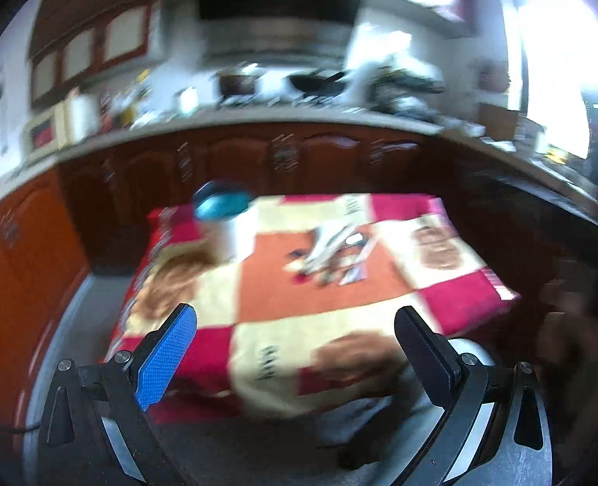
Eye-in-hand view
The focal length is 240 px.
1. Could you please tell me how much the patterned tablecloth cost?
The photo can't show what the tablecloth cost, so I can't tell.
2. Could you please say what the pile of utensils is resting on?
On the table covered with a checkered cloth.
3. Order the utensils at (x=331, y=253) and the spot at (x=228, y=222) by distance to the camera: which is closest?
spot at (x=228, y=222)
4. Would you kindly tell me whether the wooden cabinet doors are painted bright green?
No, the cabinet doors are reddish brown.
